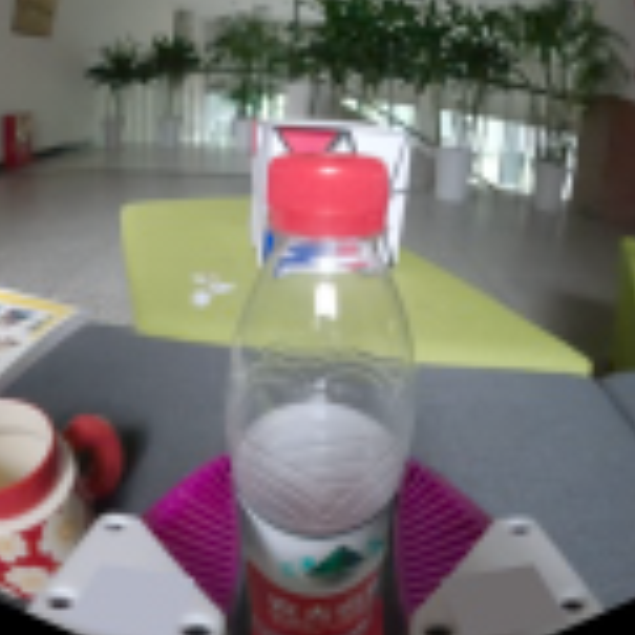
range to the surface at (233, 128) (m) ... 5.5
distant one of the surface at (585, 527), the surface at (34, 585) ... surface at (585, 527)
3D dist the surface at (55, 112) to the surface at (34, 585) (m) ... 6.0
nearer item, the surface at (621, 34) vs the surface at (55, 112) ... surface at (621, 34)
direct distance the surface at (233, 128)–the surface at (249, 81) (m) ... 0.7
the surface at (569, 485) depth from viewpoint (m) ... 0.3
